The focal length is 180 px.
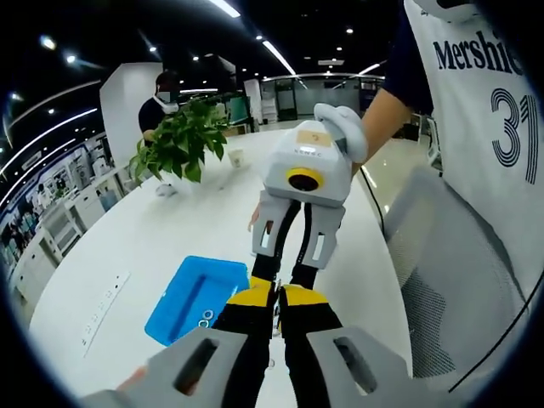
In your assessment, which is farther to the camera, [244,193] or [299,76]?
[299,76]

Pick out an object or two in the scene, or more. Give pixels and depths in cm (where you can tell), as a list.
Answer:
- potted plant (183, 144): 44.6 cm
- mesh chair (459, 281)

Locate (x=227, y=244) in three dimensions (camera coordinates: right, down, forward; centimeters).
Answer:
(-10.5, 8.7, 38.2)

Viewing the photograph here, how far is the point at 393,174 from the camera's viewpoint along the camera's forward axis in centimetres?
216.5

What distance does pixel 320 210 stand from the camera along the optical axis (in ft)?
0.540

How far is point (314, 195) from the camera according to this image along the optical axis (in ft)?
0.487

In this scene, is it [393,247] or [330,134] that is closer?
[330,134]

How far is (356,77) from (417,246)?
262.07 inches

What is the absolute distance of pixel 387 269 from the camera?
25.9cm

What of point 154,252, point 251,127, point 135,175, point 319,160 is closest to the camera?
point 319,160

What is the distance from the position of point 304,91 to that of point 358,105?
1952mm

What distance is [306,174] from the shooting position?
12.1 centimetres

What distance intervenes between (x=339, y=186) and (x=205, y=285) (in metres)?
0.287

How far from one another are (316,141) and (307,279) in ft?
0.370

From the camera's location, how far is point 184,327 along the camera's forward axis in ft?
0.691

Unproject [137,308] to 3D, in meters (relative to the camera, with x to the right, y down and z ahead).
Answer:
(-0.273, 0.206, 0.230)

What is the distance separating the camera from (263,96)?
5743 mm

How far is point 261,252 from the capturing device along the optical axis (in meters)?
0.160
